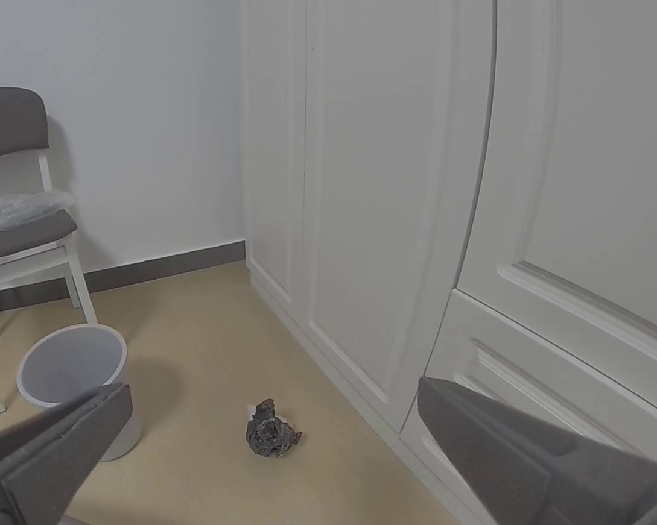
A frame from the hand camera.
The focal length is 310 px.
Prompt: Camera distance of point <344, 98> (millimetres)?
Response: 506 millimetres

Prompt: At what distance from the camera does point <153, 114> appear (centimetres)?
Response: 89.5 centimetres

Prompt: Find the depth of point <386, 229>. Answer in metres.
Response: 0.513 metres

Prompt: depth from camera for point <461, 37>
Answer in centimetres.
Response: 31.1 centimetres

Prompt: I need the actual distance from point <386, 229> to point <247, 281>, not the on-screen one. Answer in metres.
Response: 0.842 metres

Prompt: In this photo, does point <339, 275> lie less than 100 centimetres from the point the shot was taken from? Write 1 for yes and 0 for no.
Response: 1

